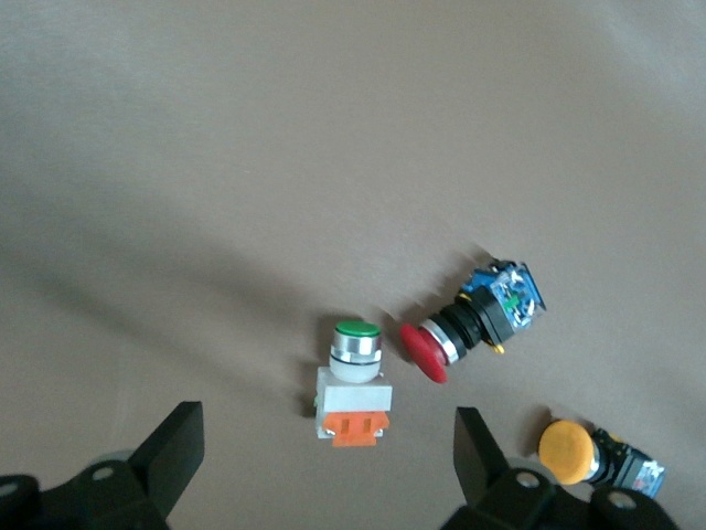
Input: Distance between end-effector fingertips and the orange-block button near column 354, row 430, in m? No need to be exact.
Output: approx 0.07 m
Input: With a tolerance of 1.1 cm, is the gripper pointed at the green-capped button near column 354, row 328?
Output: no
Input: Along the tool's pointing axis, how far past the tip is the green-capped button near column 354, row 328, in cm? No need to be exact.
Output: That'd be 7 cm.
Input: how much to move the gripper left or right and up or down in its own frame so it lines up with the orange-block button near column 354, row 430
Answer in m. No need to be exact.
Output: Move 0.01 m right and 0.03 m down.
